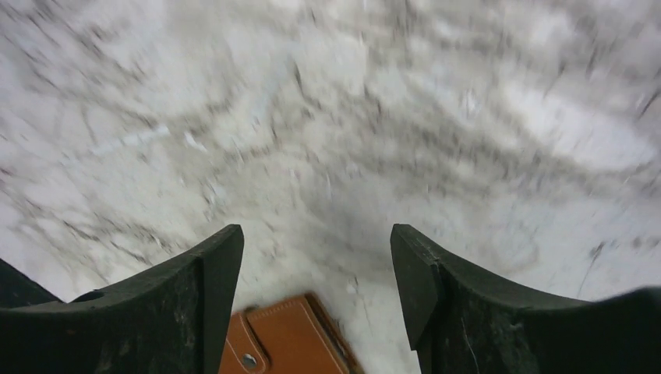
The card holder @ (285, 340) lies to the gripper's left.
